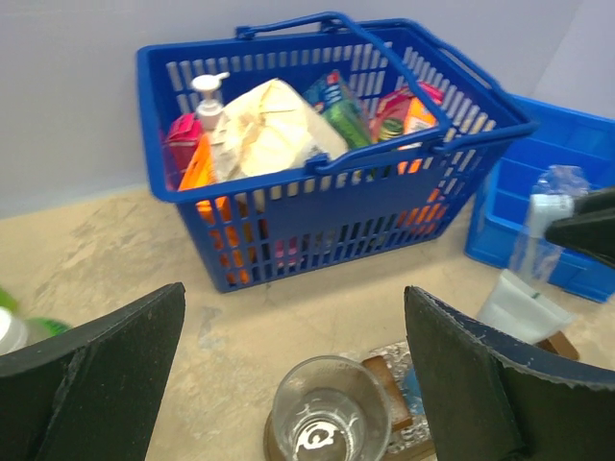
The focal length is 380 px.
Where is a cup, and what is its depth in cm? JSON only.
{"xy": [332, 407], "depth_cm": 30.0}
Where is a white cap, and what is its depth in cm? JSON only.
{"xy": [13, 330], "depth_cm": 20.0}
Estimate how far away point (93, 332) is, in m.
0.093
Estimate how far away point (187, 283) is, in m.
0.471
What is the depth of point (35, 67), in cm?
44.4
